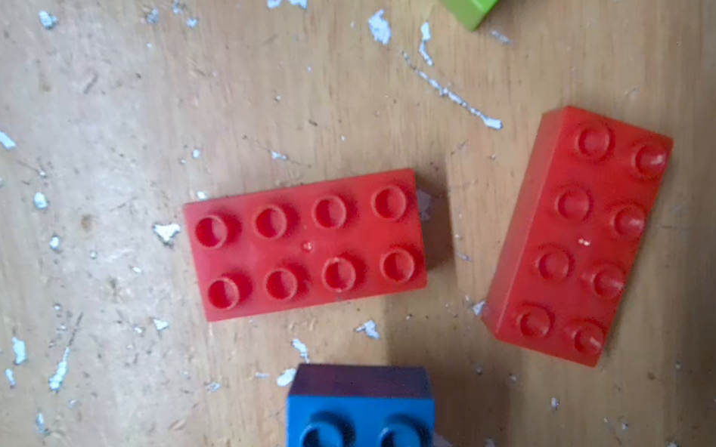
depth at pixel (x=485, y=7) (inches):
5.3
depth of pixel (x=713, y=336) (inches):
6.3
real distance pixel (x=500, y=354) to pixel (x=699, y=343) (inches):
2.5
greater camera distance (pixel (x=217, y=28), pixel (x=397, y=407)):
pixel (x=217, y=28)
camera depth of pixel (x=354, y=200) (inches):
5.4
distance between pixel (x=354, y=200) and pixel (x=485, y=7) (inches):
2.2
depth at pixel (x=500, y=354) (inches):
6.3
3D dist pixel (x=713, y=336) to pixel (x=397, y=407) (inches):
4.8
